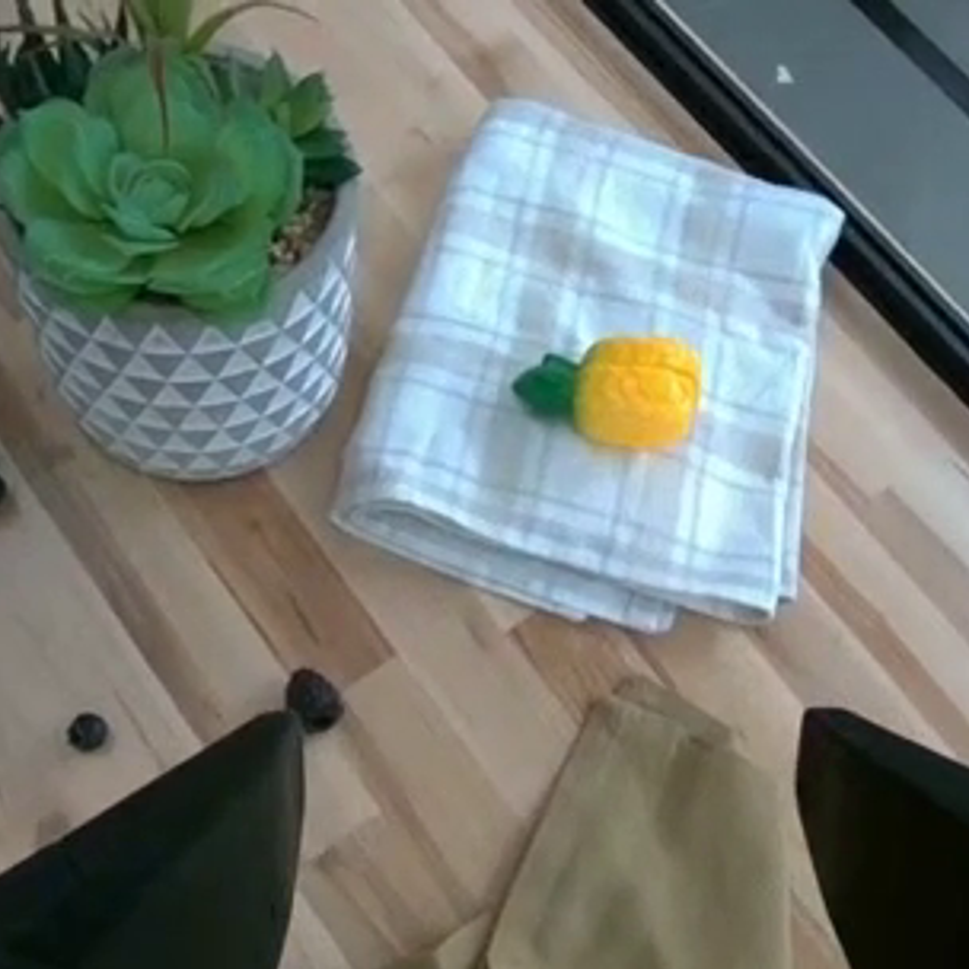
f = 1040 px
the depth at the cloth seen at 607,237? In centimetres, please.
51 cm

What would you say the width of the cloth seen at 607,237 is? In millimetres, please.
199 mm

